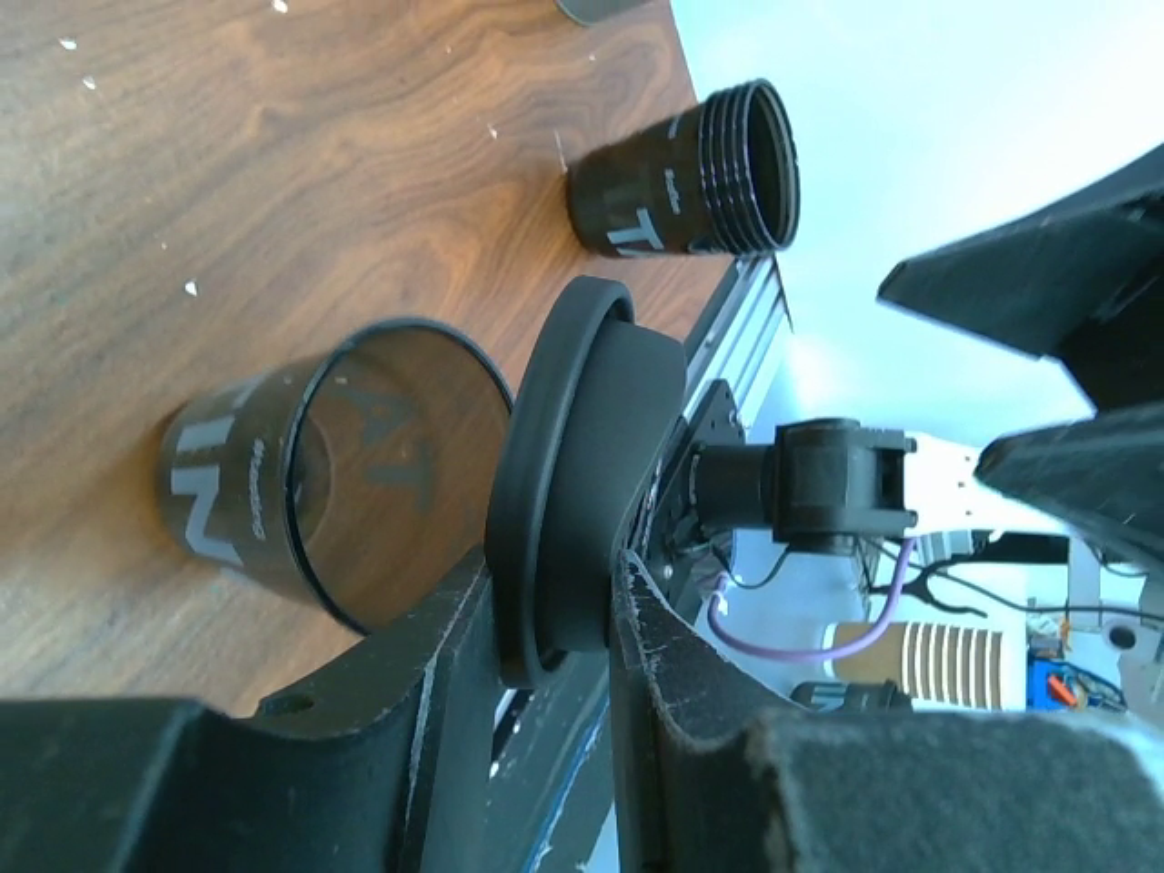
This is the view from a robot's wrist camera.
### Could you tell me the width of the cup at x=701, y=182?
7.1 centimeters

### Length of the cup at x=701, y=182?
13.5 centimeters

